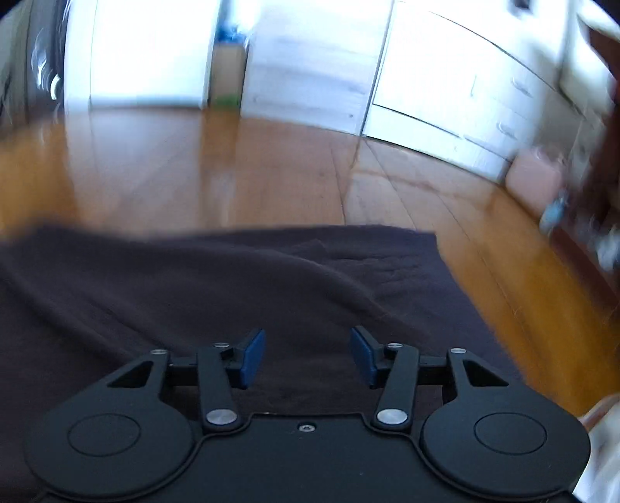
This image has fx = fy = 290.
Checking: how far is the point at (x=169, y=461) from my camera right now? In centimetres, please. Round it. Somewhere near 4 centimeters.
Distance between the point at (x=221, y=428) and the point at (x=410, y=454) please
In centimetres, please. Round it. roughly 4 centimeters
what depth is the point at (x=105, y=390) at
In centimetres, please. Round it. I'd say 6 centimeters.
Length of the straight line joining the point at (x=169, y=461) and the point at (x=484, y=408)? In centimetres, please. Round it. ~7 centimeters
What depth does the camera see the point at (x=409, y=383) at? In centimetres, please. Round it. 7 centimeters from the camera.
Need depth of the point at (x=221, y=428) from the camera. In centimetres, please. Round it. Roughly 5 centimeters from the viewpoint.
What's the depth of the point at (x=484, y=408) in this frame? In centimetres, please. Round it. Its depth is about 6 centimeters.
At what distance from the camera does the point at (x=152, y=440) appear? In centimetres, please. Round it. Approximately 4 centimeters.
